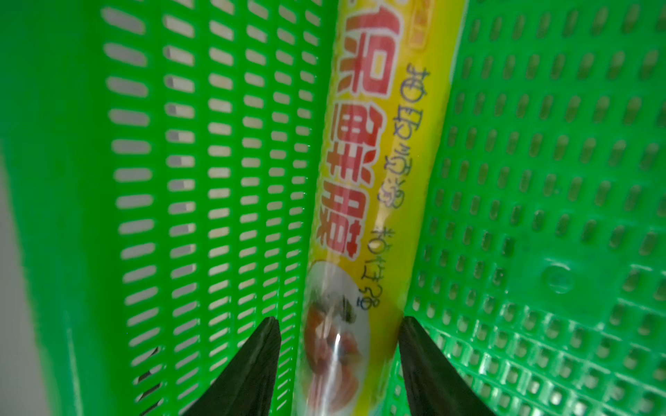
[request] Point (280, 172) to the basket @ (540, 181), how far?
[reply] My estimate is 10.8 cm.
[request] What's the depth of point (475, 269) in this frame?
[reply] It's 9.2 cm away.
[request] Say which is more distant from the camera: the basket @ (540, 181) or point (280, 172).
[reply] Point (280, 172) is further away.
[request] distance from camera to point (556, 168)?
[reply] I'd estimate 7.6 cm.
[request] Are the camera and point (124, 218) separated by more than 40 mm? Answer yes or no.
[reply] yes
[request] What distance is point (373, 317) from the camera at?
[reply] It's about 7.3 cm away.
